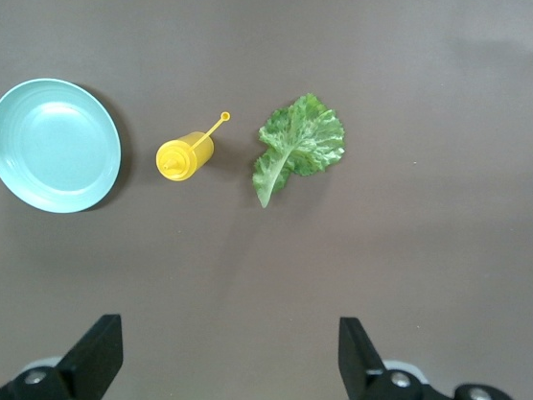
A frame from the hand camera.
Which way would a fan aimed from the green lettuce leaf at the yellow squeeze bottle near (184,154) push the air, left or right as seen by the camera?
left

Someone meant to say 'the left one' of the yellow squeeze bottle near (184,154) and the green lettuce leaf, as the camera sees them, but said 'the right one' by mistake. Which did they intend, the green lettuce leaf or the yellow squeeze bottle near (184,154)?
the yellow squeeze bottle

